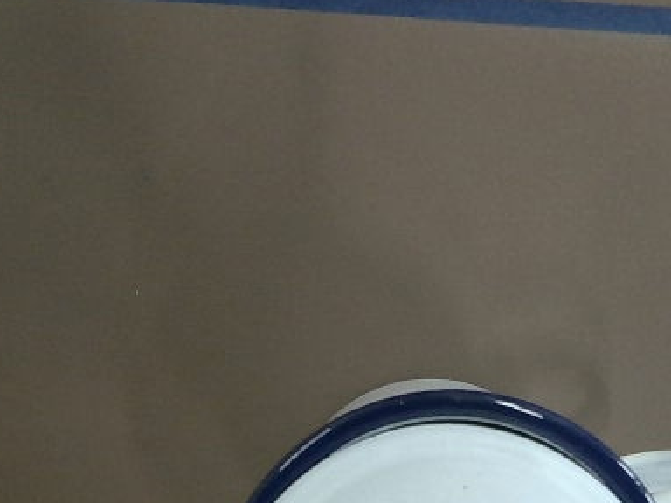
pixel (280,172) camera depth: 11 inches.
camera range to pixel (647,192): 11 inches.
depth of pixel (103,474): 11 inches.
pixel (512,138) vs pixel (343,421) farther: Pixel (512,138).
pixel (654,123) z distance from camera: 11 inches.
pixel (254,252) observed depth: 11 inches.
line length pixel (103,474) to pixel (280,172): 5 inches.
